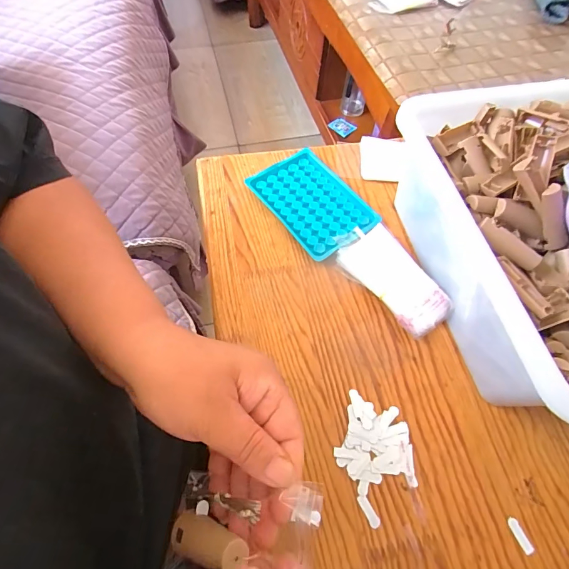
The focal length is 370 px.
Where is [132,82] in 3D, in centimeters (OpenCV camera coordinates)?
(-29.7, -39.6, 68.8)

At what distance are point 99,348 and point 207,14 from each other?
2.02 meters

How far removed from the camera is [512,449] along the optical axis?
1.002ft

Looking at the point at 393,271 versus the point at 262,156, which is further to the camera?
the point at 262,156

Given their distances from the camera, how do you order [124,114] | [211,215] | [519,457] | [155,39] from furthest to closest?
[155,39] → [124,114] → [211,215] → [519,457]

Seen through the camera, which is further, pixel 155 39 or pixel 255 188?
pixel 155 39

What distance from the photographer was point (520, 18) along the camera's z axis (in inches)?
26.97

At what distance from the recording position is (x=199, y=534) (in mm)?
199

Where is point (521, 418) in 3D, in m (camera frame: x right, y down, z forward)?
(0.197, 0.110, 0.315)

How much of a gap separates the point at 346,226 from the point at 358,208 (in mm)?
31

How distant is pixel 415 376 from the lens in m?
0.33

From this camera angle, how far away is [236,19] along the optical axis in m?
1.57

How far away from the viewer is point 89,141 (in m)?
0.57

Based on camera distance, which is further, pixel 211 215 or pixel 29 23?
pixel 29 23

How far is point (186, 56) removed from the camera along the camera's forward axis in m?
1.39

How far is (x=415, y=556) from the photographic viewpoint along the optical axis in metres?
0.27

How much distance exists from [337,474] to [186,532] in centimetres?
13.1

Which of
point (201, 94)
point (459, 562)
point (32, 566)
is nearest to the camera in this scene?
point (32, 566)

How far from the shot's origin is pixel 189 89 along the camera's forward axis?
52.86 inches

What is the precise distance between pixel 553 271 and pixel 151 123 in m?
0.68

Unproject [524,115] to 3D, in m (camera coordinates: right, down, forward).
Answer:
(0.221, -0.157, 0.332)

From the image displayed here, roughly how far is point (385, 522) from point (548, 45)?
807 mm
